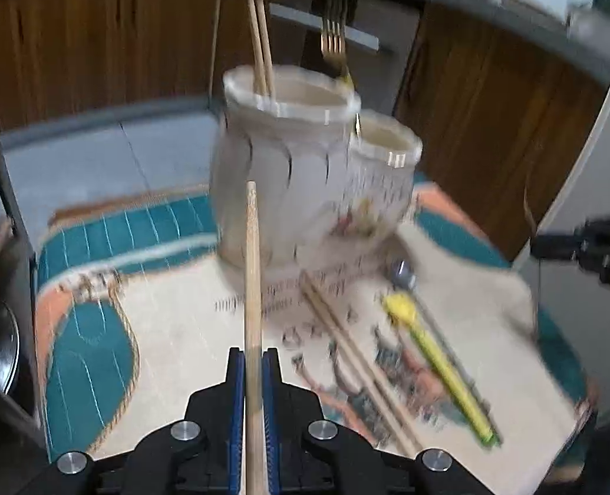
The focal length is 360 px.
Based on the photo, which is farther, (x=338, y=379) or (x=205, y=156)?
(x=205, y=156)

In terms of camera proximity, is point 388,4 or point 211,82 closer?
point 388,4

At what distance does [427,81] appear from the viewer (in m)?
0.68

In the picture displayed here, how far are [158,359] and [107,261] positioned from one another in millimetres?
93

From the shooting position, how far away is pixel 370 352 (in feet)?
0.80

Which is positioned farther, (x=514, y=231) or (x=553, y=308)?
(x=514, y=231)

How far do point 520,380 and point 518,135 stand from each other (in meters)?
0.47

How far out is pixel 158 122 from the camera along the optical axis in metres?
1.51

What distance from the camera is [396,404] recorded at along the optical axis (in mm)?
216

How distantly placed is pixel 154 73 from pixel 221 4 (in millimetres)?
432

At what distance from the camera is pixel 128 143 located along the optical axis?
133.4 centimetres

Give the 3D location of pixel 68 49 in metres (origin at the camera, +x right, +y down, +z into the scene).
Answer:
(-0.899, -0.830, 1.067)

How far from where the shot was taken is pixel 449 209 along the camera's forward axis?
41.7cm

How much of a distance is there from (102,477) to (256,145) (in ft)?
0.58

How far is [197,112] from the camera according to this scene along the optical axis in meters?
1.64

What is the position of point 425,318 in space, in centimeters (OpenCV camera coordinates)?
(9.9, 5.5, 28.0)

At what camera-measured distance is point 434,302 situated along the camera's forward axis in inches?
11.64

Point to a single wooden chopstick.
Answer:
(252, 300)
